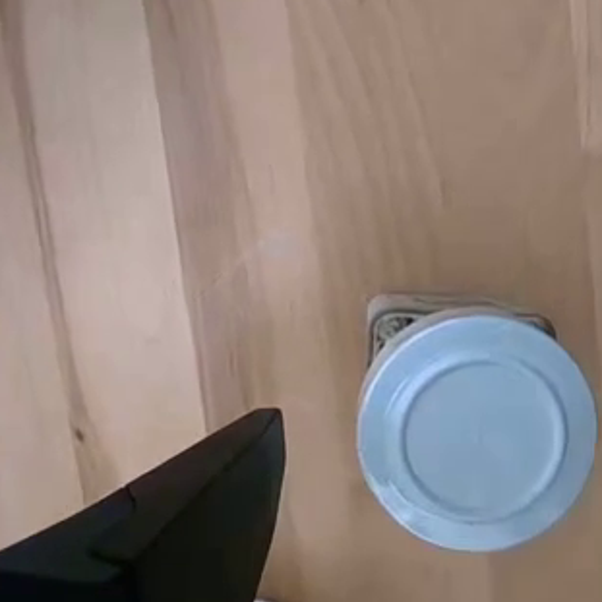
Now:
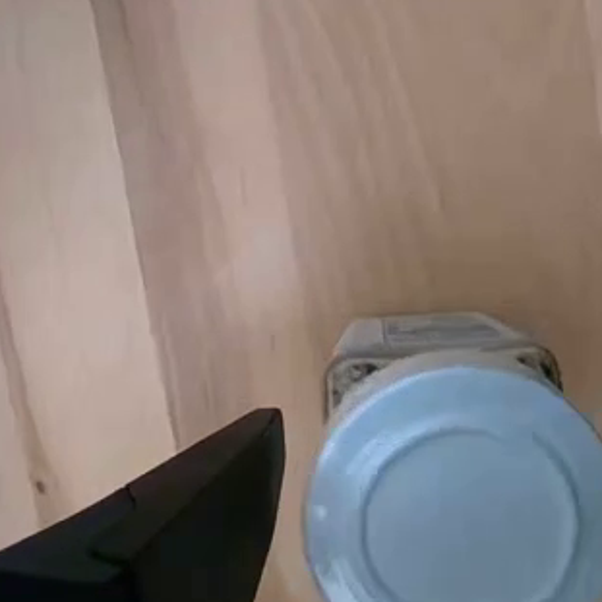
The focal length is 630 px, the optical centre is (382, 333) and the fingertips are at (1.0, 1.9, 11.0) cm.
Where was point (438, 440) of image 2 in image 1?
[461, 369]
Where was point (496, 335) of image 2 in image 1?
[500, 307]
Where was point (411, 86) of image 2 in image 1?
[421, 95]
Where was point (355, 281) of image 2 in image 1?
[367, 264]
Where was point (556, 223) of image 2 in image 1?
[542, 218]
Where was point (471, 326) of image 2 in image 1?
[476, 301]
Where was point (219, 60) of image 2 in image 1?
[254, 61]
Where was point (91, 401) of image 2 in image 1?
[129, 362]
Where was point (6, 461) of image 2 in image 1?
[49, 411]
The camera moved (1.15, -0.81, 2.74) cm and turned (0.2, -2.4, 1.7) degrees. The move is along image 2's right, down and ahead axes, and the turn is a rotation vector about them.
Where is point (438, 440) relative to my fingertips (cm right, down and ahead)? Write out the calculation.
Same point in image 1: (461, 369)
Lens distortion: small
Without the rotation = (461, 369) rotated by (-0.2, 2.4, -1.7) degrees = (489, 369)
Parallax in y = 369 - 440 = -71 px
Pixels from centre = 369 - 333 = 36 px
Depth = (focal length * move down - pixels from centre * move ahead) / parallax = (630 * (-0.81) - 36 * 2.74) / (-71) = (-510.3 - 98.64) / (-71) = -608.94 / (-71) = 8.6 cm
Right of the camera = (x - centre x) * depth / focal length = (438 - 382) * 8.6 / 630 = 0.8 cm
Down from the camera = (y - centre y) * depth / focal length = (440 - 333) * 8.6 / 630 = 1.5 cm
From the fingertips = (right, down, depth) - fingertips = (0.8, 1.5, 8.6) - (1.0, 1.9, 11.0) = (-0.2, -0.4, -2.4) cm
Between the fingers? maybe
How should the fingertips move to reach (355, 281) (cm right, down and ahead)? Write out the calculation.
Same point in image 1: (367, 264)
Lens distortion: small
Without the rotation = (367, 264) rotated by (-0.2, 2.4, -1.7) degrees = (391, 266)
Parallax in x = 391 - 355 = 36 px
Pixels from centre = 391 - 382 = 9 px
Depth = (focal length * move right - pixels from centre * move ahead) / parallax = (630 * 1.15 - 9 * 2.74) / 36 = (724.5 - 24.66) / 36 = 699.84 / 36 = 19.4 cm
Right of the camera = (x - centre x) * depth / focal length = (355 - 382) * 19.4 / 630 = -0.8 cm
Down from the camera = (y - centre y) * depth / focal length = (281 - 333) * 19.4 / 630 = -1.6 cm
From the fingertips = (right, down, depth) - fingertips = (-0.8, -1.6, 19.4) - (1.0, 1.9, 11.0) = (-1.8, -3.5, 8.4) cm
Between the fingers? no
